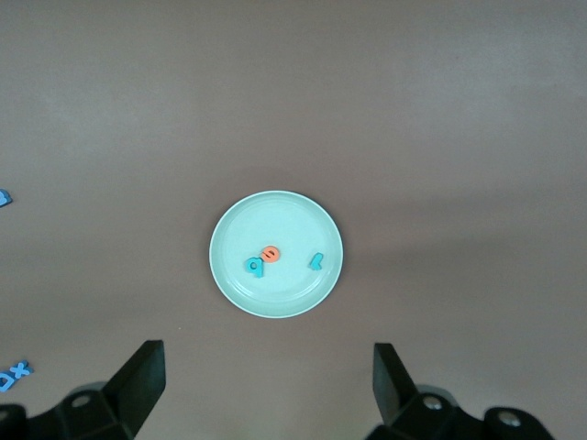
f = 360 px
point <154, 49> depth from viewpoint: 48.7 centimeters
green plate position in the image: <249, 230>
